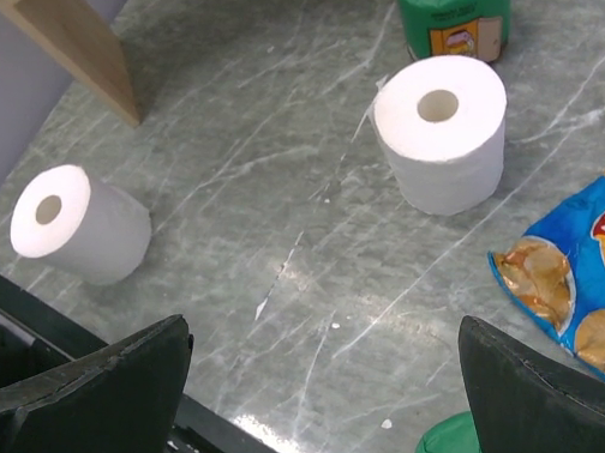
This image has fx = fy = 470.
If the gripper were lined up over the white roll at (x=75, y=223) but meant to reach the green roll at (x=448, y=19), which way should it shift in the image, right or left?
right
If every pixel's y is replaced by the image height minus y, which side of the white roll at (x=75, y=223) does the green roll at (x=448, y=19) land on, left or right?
right
